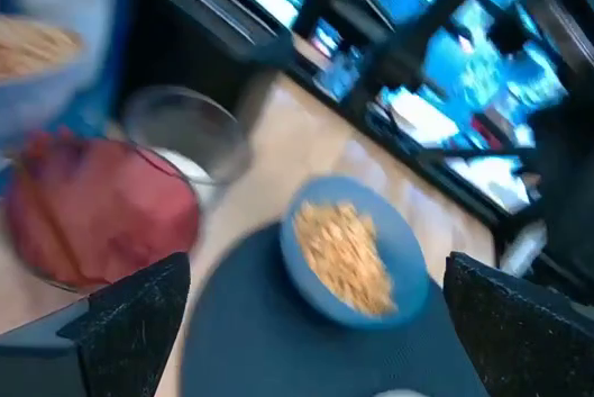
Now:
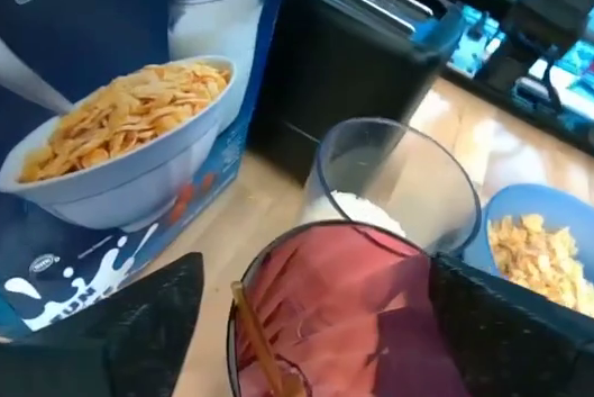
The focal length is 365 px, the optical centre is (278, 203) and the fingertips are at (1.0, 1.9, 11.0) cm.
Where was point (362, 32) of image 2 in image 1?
[203, 31]
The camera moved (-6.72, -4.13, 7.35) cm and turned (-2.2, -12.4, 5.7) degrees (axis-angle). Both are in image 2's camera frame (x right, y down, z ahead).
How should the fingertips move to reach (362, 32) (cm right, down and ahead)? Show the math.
Same point in image 1: (203, 31)
Lens distortion: small
Without the rotation = (203, 31) rotated by (2.2, 12.4, -5.7) degrees = (265, 23)
Disparity in x = 265 - 362 = -97 px
Pixels from centre = 265 - 278 = -13 px
Depth = (focal length · move right - pixels from centre · move ahead) / disparity = (365 · (-6.72) - (-13) · 7.35) / (-97) = (-2452.8 - (-95.55)) / (-97) = -2357.25 / (-97) = 24.3 cm
Right of the camera ≈ 5.6 cm
Down from the camera ≈ -11.5 cm
Offset = (right, down, depth) - fingertips = (5.6, -11.5, 24.3) - (1.0, 1.9, 11.0) = (4.6, -13.4, 13.3) cm
Between the fingers? no
